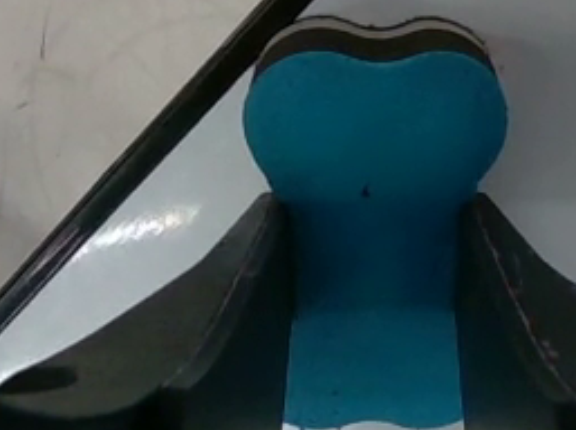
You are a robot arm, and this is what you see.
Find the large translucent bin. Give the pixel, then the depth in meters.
I don't see the large translucent bin anywhere in the frame.

